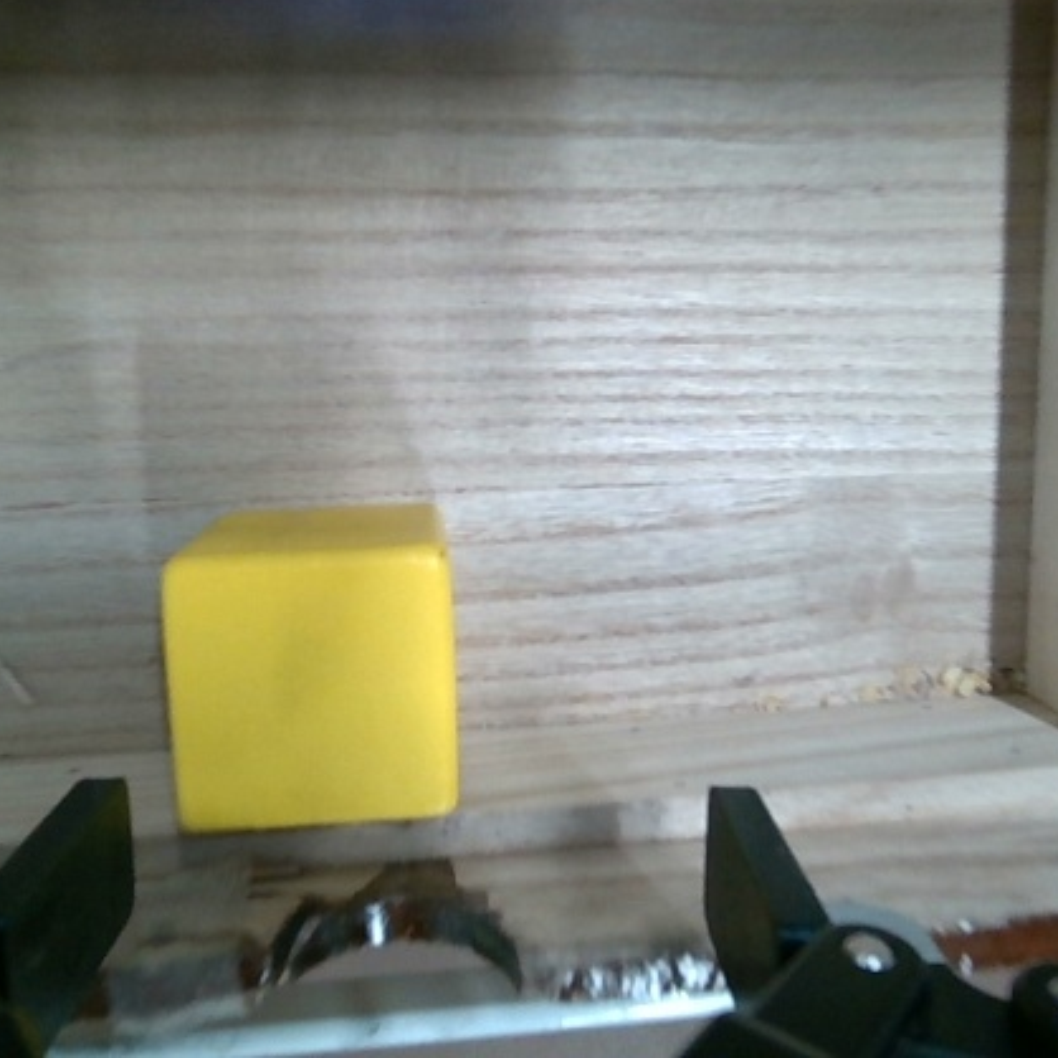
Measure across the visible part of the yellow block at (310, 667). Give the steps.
Real size ≈ 4.8 cm
Endpoints: (169, 675), (454, 659)
Size in the image = √((454 − 169)² + (675 − 659)²) = 285 px
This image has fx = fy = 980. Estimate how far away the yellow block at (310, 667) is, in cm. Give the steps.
Depth = focal length × real size / size in the image = 980 × 4.8 / 285 = 16.5 cm
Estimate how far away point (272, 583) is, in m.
0.17
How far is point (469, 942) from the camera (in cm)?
17.1
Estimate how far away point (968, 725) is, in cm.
21.8
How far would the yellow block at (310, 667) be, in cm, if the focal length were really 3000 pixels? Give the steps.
Depth = focal length × real size / size in the image = 3000 × 4.8 / 285 = 50.5 cm
